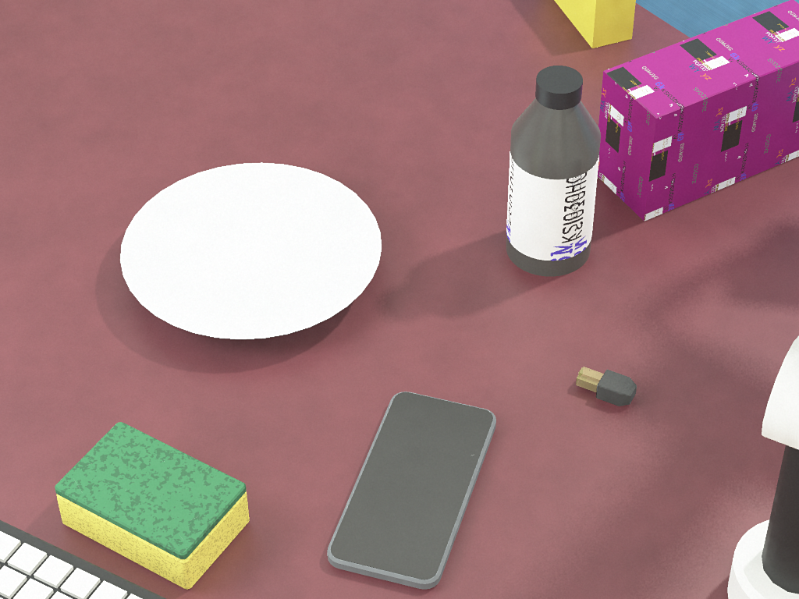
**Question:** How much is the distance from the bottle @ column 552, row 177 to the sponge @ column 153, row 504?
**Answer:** approximately 33.8 centimeters

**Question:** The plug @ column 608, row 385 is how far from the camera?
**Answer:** approximately 113.7 centimeters

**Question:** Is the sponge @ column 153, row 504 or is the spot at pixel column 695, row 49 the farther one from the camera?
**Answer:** the spot at pixel column 695, row 49

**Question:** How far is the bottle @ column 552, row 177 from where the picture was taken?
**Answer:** approximately 116.7 centimeters

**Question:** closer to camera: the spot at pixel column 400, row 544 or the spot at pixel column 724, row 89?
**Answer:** the spot at pixel column 400, row 544

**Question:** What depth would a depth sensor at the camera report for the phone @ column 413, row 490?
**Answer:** approximately 108.2 centimeters

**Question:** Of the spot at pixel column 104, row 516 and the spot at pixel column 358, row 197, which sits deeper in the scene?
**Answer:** the spot at pixel column 358, row 197

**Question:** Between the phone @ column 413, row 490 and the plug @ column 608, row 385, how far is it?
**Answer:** approximately 14.9 centimeters

